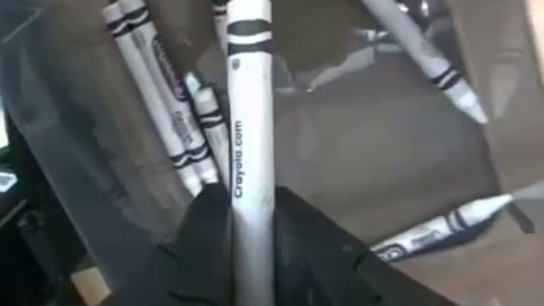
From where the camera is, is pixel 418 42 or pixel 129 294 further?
pixel 418 42

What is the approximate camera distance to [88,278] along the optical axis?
25.4 cm

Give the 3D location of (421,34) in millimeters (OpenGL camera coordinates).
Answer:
(53, 43, -188)

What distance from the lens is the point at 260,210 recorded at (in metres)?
0.093

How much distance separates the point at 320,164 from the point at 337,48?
1.95 inches

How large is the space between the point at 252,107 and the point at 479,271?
0.185 m

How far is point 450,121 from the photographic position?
0.206m

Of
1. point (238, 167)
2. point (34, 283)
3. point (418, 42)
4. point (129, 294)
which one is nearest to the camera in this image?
point (129, 294)

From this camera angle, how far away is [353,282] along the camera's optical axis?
0.068 m

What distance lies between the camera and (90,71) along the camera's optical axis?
0.202 meters

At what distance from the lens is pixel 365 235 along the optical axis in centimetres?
22.8

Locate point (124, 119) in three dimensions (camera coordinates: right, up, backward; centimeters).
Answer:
(-6.4, 1.4, -21.0)

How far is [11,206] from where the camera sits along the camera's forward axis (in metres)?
0.171

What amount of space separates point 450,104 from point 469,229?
2.13 inches

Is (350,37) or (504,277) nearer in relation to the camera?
(350,37)

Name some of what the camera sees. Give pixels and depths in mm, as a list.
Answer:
- grey crayon (244, 132): 93 mm

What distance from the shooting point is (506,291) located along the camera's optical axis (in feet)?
0.800

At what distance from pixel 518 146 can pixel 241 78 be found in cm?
16.0
